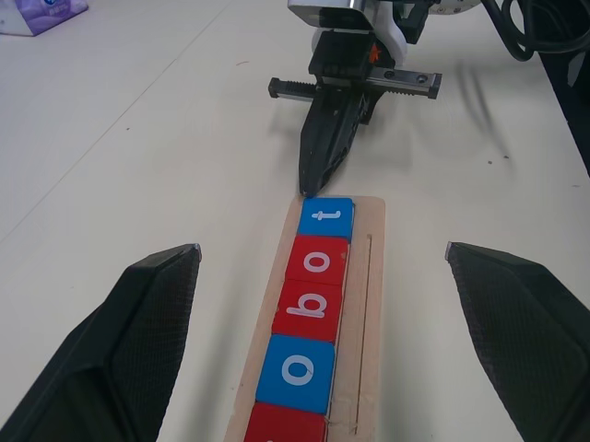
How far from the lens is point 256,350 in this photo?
0.180 m

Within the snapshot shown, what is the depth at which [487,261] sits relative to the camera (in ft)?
0.276

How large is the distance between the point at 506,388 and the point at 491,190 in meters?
0.191

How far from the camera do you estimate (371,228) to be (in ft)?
0.742

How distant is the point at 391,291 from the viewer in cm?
19.6

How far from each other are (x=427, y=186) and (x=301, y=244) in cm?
9.9

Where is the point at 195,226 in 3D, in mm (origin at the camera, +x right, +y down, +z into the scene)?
(-69, 2, 251)

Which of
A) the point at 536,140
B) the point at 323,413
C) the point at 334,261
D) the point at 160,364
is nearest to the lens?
the point at 160,364

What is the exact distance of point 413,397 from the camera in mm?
161

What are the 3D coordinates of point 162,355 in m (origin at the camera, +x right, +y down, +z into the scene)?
(-0.028, 0.028, 0.075)

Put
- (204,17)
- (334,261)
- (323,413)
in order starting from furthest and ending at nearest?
(204,17) > (334,261) > (323,413)

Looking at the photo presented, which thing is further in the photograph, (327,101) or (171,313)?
(327,101)

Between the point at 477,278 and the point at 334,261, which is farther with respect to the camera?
the point at 334,261

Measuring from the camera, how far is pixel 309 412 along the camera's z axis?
0.150 metres

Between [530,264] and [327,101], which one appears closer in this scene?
[530,264]

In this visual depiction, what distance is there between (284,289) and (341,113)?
4.75 inches

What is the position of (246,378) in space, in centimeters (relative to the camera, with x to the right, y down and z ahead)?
(-2.3, 7.4, 17.2)

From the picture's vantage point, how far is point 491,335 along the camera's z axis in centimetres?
8.1

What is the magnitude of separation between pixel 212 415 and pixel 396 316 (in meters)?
0.102

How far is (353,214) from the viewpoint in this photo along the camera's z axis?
23.0 cm

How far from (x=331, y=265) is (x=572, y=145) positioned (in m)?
0.200

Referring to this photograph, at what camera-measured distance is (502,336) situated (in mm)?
77

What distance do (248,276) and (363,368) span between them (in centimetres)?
8.5
